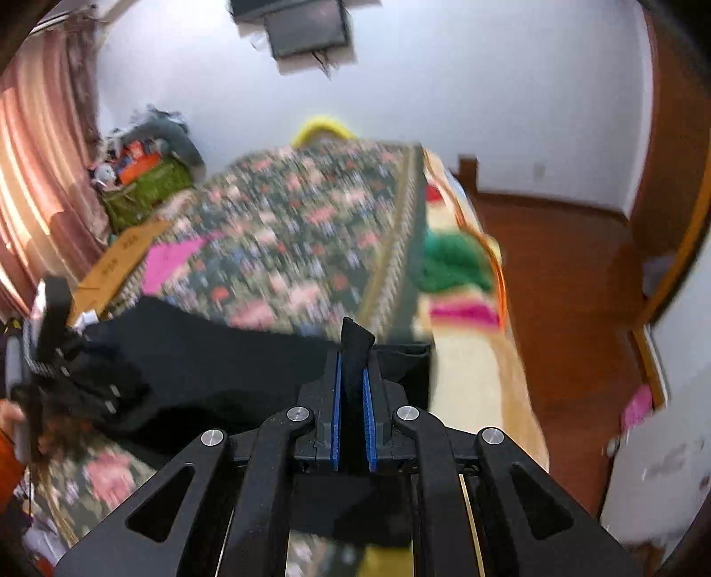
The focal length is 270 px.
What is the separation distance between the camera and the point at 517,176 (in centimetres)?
131.1

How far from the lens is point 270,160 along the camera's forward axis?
0.750m

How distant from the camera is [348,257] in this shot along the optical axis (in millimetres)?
418

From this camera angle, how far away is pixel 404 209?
0.468 m

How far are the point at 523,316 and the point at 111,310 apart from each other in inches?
55.15

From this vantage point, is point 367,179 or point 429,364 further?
point 367,179

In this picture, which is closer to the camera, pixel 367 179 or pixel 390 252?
pixel 390 252

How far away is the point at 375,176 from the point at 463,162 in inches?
16.78

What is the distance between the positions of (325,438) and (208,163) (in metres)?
1.990

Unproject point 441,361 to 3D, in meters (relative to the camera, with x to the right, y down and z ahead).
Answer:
(0.086, 0.062, 0.239)

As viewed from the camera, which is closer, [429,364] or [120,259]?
[429,364]

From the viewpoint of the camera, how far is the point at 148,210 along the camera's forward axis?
132.6cm

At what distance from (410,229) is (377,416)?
39.6 cm

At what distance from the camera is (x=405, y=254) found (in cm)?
38.2

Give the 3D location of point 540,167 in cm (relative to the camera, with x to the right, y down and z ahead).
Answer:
(115.9, -76.4, 122.5)

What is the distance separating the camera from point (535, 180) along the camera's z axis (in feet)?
4.246

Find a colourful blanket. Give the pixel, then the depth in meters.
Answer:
(458, 266), 0.344 meters

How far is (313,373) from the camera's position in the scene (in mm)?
203

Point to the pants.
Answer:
[356, 342]
